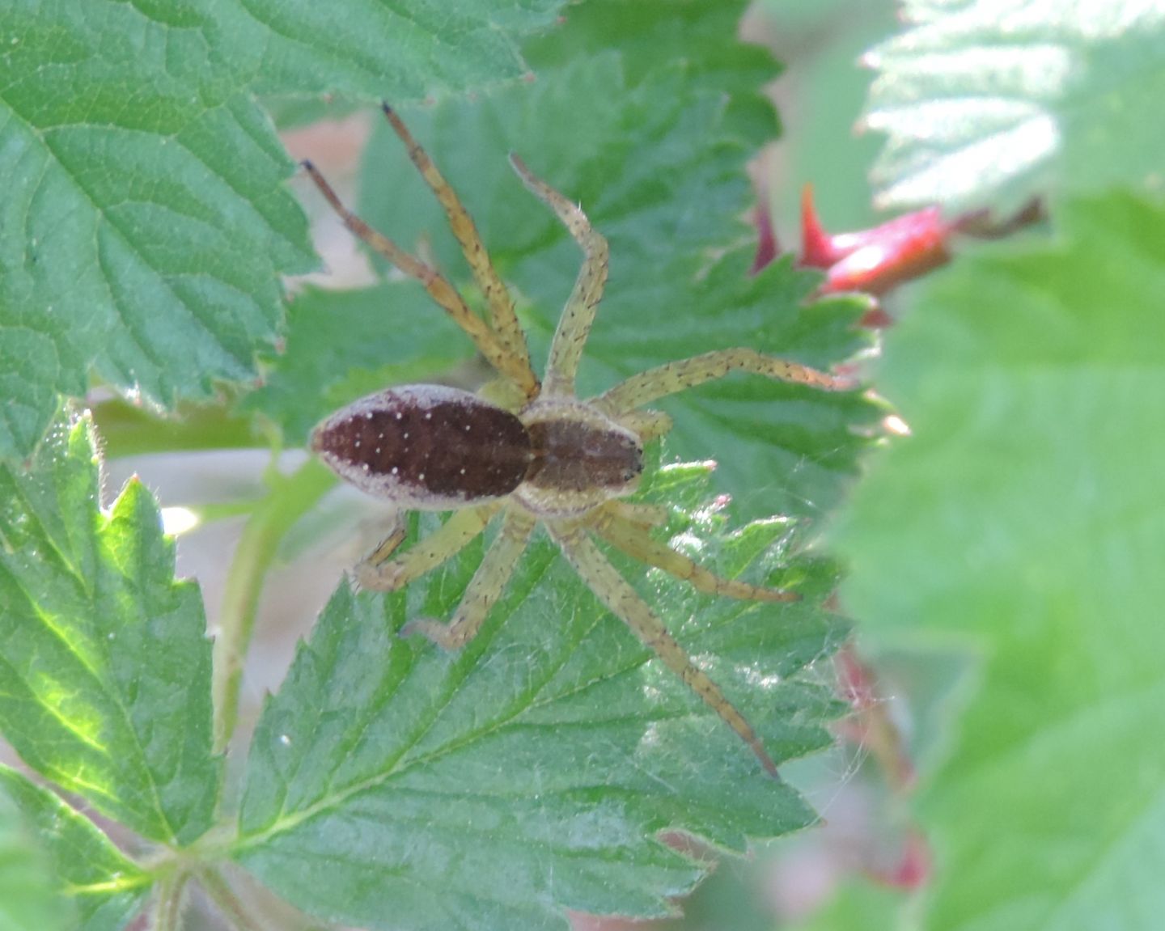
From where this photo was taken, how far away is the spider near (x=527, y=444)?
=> About 0.071 m from the camera.
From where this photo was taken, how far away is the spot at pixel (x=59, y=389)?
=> About 0.059 m from the camera.
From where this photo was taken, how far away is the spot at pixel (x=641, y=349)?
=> About 0.073 m from the camera.
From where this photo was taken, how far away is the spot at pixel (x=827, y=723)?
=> About 0.060 m from the camera.
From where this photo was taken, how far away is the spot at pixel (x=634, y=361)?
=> About 0.074 m from the camera.
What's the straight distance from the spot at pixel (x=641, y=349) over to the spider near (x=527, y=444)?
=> I'd say 0.006 m.
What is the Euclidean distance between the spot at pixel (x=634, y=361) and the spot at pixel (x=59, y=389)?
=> Straight line: 0.025 m.
